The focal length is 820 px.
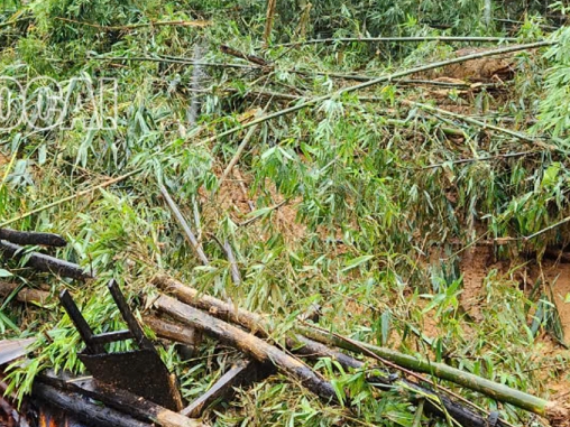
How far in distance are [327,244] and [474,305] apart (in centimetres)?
64

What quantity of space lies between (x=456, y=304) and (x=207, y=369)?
0.86 meters

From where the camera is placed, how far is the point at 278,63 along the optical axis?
190 inches

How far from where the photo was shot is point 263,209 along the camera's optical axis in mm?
3371

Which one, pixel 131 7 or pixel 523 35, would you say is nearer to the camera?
pixel 523 35

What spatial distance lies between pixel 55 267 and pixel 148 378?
85 cm

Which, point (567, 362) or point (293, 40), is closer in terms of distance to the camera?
point (567, 362)

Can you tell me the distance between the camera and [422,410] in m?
2.48

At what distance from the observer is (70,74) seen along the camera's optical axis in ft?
17.4

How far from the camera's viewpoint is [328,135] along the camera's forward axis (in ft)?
10.9

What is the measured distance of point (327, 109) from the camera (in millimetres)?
3439

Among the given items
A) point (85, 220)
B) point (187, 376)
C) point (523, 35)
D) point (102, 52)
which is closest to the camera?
point (187, 376)

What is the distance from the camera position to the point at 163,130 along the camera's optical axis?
14.4 ft

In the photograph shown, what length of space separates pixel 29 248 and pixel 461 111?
2256 mm

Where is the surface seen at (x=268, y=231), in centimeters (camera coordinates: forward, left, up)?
(359, 8, -8)

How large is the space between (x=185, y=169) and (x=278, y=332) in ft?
3.95

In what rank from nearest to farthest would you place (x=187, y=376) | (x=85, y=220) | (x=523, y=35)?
(x=187, y=376) < (x=85, y=220) < (x=523, y=35)

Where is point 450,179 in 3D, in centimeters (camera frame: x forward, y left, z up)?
(379, -72, 15)

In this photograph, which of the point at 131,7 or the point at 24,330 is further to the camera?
the point at 131,7

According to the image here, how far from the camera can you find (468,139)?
12.2 feet

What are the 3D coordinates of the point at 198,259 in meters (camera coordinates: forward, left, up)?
(3.42, 0.37, -0.19)

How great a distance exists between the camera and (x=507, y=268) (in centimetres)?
378

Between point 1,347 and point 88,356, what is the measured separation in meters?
0.43
